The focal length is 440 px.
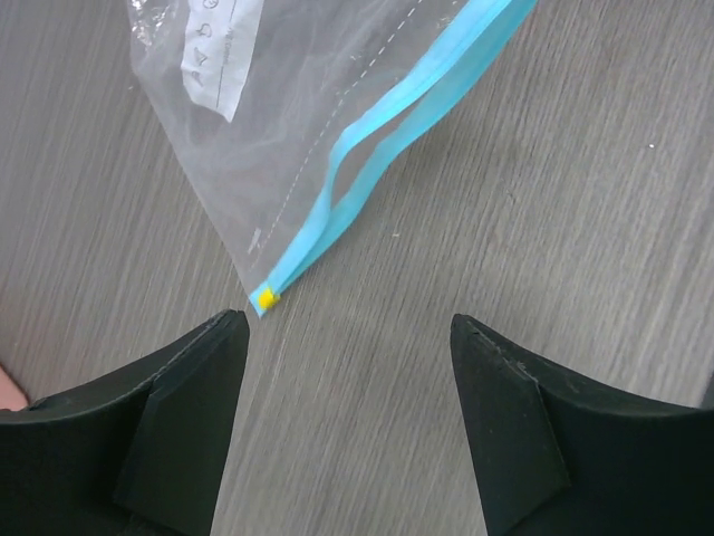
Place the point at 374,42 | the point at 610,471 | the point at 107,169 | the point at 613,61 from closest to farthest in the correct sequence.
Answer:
the point at 610,471 < the point at 613,61 < the point at 374,42 < the point at 107,169

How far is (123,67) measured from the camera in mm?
366

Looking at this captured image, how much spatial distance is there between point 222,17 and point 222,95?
63 mm

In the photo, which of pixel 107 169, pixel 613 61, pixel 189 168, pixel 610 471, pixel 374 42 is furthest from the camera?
pixel 107 169

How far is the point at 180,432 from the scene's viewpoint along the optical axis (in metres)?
0.09

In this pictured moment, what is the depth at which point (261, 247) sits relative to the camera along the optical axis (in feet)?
0.99

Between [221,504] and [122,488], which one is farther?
[221,504]

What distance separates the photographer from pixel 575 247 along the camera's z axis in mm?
234

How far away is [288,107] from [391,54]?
0.257 ft

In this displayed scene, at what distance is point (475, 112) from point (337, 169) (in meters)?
0.09

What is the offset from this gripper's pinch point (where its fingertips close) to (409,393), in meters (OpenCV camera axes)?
(0.034, 0.054, 0.109)

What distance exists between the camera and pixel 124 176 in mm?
354

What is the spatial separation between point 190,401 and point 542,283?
7.81 inches

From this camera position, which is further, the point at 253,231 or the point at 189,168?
the point at 189,168

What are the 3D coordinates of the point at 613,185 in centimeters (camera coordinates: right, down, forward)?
(13.5, -4.5, 23.0)

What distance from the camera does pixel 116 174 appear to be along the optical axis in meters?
0.36

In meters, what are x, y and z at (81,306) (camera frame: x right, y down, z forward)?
(-0.228, 0.030, 0.358)

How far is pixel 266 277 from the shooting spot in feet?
0.98

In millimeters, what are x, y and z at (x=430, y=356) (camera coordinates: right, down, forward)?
(42, 50, 256)

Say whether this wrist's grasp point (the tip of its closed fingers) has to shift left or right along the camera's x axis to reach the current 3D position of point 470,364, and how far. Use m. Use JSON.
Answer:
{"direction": "right", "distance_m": 0.035}

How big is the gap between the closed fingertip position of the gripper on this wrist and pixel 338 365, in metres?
0.13

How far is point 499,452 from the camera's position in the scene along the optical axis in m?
0.10

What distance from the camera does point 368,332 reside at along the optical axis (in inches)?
10.64

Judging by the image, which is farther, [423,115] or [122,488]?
[423,115]

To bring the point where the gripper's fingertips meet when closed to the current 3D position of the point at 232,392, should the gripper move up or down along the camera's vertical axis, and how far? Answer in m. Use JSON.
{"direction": "down", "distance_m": 0.018}

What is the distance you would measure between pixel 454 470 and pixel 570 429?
199 millimetres

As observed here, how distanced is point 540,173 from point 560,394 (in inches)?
7.55
